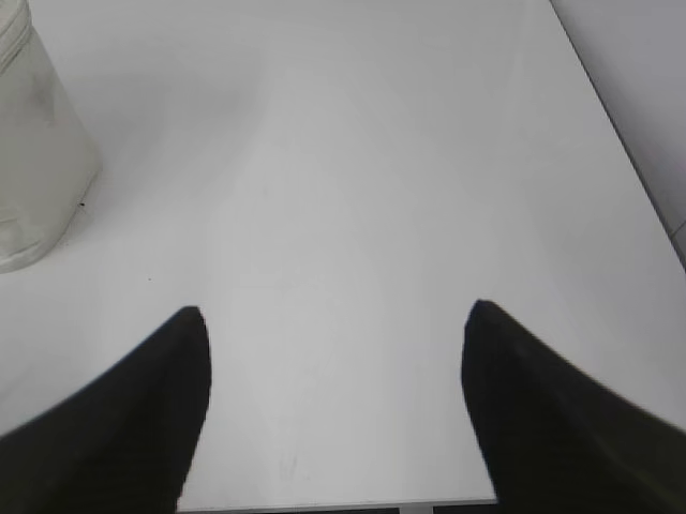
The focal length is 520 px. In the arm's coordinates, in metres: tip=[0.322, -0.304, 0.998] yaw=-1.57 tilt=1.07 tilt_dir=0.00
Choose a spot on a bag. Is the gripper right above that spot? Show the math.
Bag: at (33, 162)
Where the gripper would land: (333, 507)
Gap right in the image ≈ -0.182 m
Gap up in the image ≈ 0.182 m
Image right, in the arm's axes = (cos(yaw), sin(yaw)) = (cos(-1.57), sin(-1.57)) = (0.001, -1.000)
Image up, in the arm's axes = (-sin(yaw), cos(yaw)) = (1.000, 0.001)
Move = gap right * image right + gap up * image up = -0.182 * (0.001, -1.000) + 0.182 * (1.000, 0.001) = (0.182, 0.182) m
Target = tip + move = (0.322, -0.304) + (0.182, 0.182) = (0.504, -0.122) m
Length of the move = sqrt(0.182^2 + 0.182^2) = 0.257 m
Lined up (within 0.02 m)? 0.257 >= 0.02, so no
